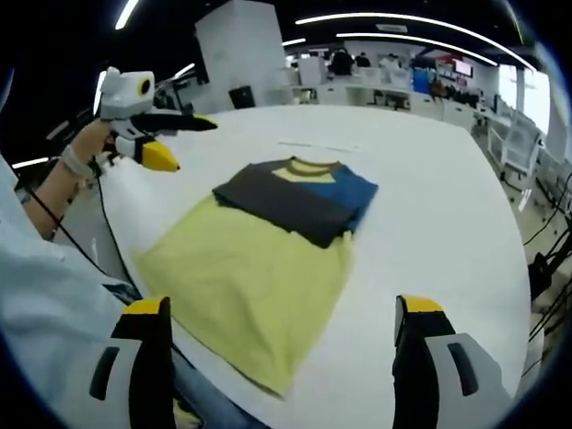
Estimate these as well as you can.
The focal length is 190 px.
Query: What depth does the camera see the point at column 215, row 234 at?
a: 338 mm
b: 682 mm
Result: a: 338 mm
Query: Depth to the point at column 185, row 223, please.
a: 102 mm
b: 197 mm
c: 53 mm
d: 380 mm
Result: d: 380 mm
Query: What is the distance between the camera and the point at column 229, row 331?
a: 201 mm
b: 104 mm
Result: a: 201 mm
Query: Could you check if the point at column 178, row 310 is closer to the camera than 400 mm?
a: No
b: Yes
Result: b: Yes
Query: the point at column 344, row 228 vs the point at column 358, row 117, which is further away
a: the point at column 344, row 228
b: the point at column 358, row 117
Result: b: the point at column 358, row 117
